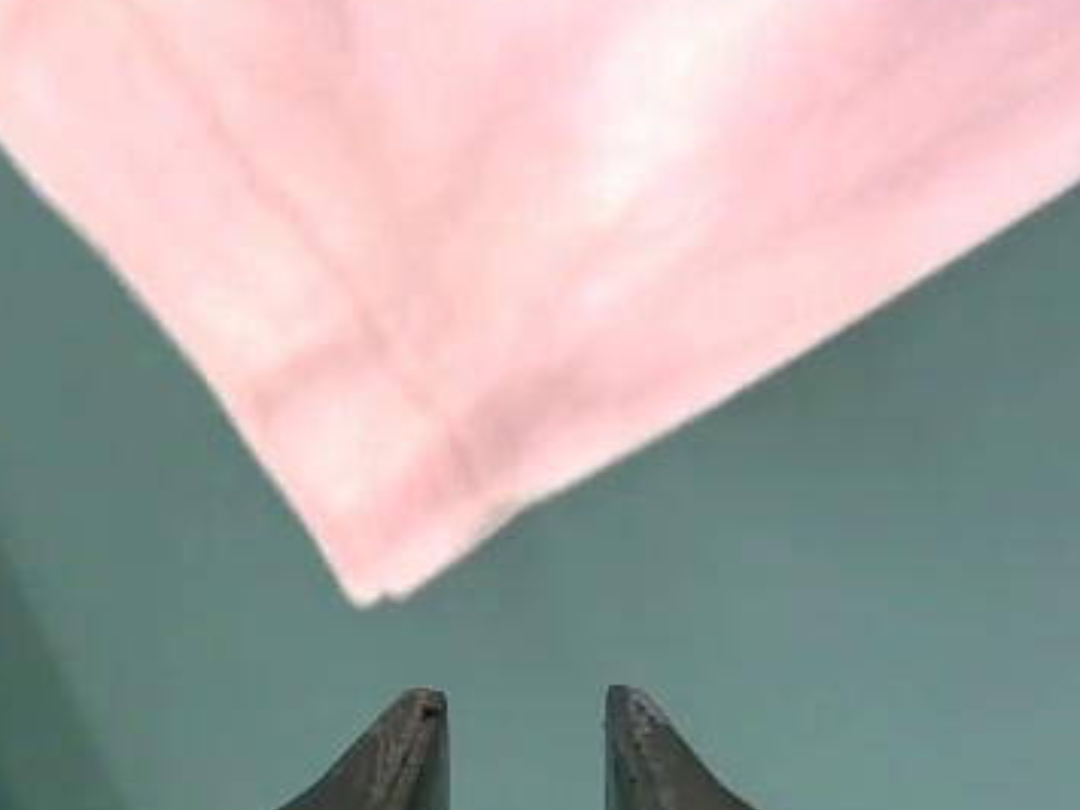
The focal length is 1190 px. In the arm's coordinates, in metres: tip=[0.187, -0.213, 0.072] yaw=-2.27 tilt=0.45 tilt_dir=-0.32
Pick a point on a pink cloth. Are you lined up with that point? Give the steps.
Pink cloth: at (488, 144)
Where the gripper would land: (590, 521)
Gap right in the picture ≈ -0.015 m
Gap up in the picture ≈ 0.061 m
Picture right, in the arm's axes = (cos(yaw), sin(yaw)) = (cos(-2.27), sin(-2.27)) = (-0.644, -0.765)
Picture up, in the arm's axes = (-sin(yaw), cos(yaw)) = (0.765, -0.644)
Move = gap right × picture right + gap up × picture up = -0.015 × (-0.644, -0.765) + 0.061 × (0.765, -0.644) = (0.056, -0.028) m
Target = tip + move = (0.187, -0.213) + (0.056, -0.028) = (0.243, -0.241) m
Distance to move = √(0.056² + (-0.028)²) = 0.063 m
Lined up (within 0.02 m)? 0.063 ≥ 0.02, so no
